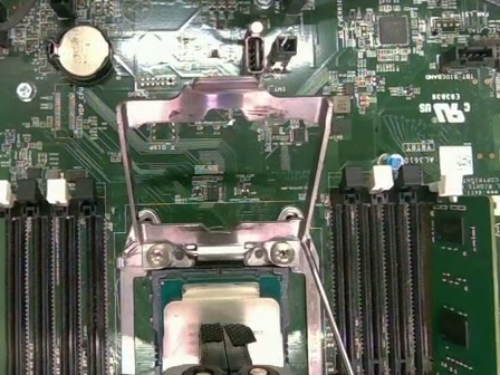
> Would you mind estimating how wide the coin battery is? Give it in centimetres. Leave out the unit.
2.3
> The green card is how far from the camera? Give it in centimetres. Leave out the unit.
14.9
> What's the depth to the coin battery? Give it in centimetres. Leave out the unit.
16.9
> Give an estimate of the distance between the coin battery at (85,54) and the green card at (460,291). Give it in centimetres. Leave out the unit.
15.9
